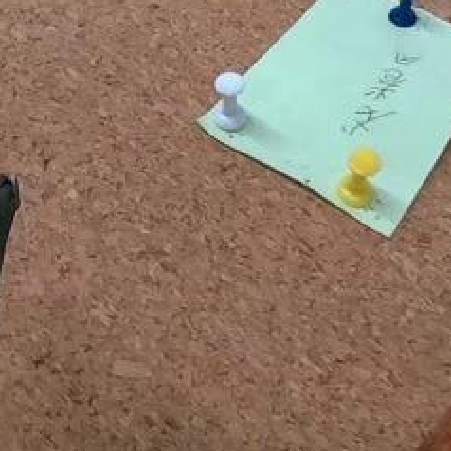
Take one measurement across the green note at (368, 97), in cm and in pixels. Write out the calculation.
True size ≈ 5.0 cm
Opposite edges: (278, 41), (443, 144)
Size in pixels = √((443 - 278)² + (144 - 41)²) = 195 px
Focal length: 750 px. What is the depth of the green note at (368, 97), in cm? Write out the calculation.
Depth = focal length × true size / size in pixels = 750 × 5.0 / 195 = 19.2 cm
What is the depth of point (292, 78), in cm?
18.7
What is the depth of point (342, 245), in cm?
15.6
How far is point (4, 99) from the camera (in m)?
0.176
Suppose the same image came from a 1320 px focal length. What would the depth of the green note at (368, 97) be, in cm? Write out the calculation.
Depth = focal length × true size / size in pixels = 1320 × 5.0 / 195 = 33.8 cm
